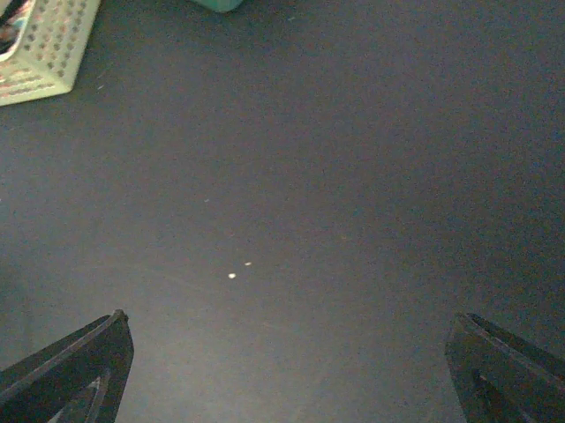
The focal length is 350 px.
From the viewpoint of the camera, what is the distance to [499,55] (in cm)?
28.3

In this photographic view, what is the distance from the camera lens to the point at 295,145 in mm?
321

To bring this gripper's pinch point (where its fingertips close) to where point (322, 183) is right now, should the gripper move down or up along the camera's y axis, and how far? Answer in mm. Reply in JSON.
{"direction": "up", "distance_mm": 58}

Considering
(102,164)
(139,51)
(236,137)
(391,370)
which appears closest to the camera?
(391,370)

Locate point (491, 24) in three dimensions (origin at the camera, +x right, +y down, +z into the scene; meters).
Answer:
(0.183, -0.163, 0.295)

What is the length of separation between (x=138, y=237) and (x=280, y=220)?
0.501ft

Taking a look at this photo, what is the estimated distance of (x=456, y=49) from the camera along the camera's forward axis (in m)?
0.298

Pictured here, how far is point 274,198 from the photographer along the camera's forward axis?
31.0cm

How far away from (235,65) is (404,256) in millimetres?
274

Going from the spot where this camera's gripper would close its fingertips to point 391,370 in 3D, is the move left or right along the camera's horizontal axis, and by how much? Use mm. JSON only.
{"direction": "right", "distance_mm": 74}

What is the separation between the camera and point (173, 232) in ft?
1.105

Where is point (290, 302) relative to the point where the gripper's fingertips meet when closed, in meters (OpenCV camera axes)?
(0.006, 0.038, 0.179)

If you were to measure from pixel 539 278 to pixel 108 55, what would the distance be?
54.5cm

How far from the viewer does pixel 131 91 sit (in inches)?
16.94

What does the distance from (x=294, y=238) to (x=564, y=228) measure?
189 millimetres

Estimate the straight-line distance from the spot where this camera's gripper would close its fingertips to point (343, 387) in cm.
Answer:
17.6

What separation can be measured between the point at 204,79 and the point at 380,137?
21.6 cm

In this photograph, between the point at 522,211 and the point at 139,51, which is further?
the point at 139,51

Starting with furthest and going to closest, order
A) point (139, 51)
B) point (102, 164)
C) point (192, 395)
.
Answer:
point (139, 51) > point (102, 164) > point (192, 395)

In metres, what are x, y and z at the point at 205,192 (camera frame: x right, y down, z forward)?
(-0.072, -0.020, 0.339)

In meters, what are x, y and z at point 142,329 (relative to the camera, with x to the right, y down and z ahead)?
(-0.124, 0.106, 0.312)

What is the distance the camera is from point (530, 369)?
0.063 m

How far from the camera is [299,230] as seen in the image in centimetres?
29.2

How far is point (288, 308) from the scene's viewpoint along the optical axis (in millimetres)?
273

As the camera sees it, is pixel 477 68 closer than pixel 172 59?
Yes

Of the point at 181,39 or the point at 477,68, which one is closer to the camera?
the point at 477,68

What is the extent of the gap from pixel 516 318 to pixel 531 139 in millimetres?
131
